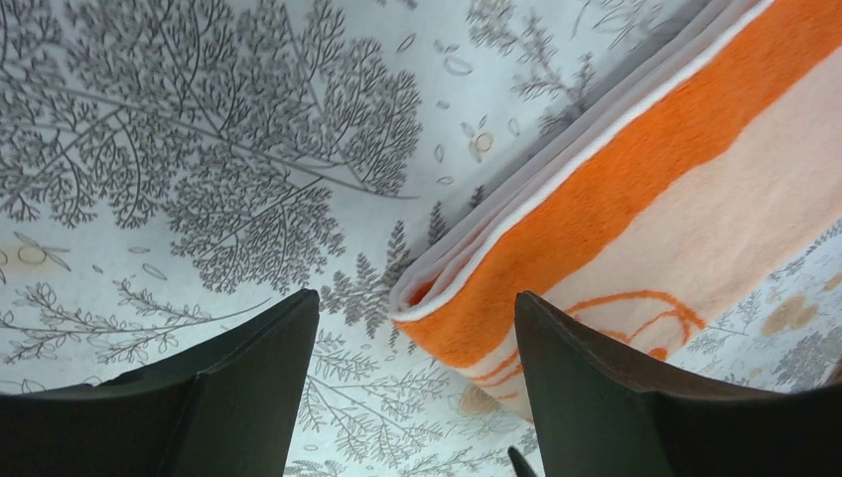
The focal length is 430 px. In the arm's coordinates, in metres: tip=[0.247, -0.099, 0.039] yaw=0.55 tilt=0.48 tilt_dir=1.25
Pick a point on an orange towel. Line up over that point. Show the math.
Orange towel: pixel (694, 196)
Spot straight below the gripper: (383, 244)
Error right in the picture ≈ 0.150 m
Error up in the picture ≈ 0.005 m
Picture right, in the arm's axes = (cos(yaw), sin(yaw)) = (cos(0.55), sin(0.55)) = (0.853, 0.523)
Picture up, in the arm's axes = (-sin(yaw), cos(yaw)) = (-0.523, 0.853)
Move = error right × picture right + error up × picture up = 0.150 × (0.853, 0.523) + 0.005 × (-0.523, 0.853) = (0.125, 0.083) m
Goal = tip + move = (0.247, -0.099) + (0.125, 0.083) = (0.372, -0.016) m
Length of the move = √(0.125² + 0.083²) = 0.150 m
Already lined up (within 0.02 m)? 0.150 ≥ 0.02, so no
